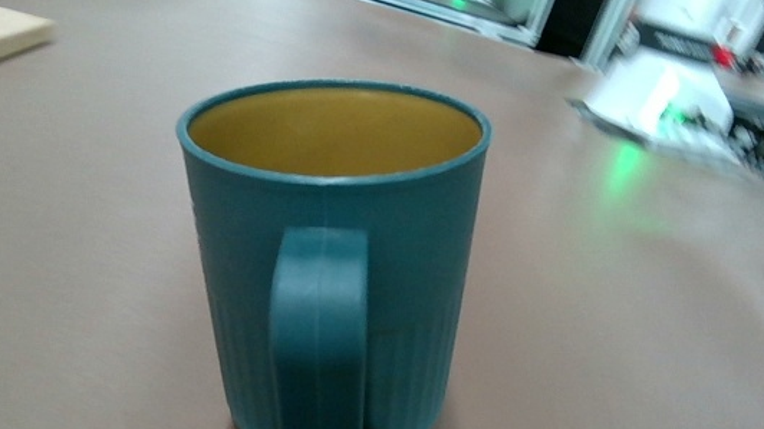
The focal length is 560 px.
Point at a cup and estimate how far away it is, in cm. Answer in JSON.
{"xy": [333, 188], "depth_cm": 10.5}
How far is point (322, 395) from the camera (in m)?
0.101
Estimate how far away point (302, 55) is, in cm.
70.2
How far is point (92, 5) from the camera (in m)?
0.646
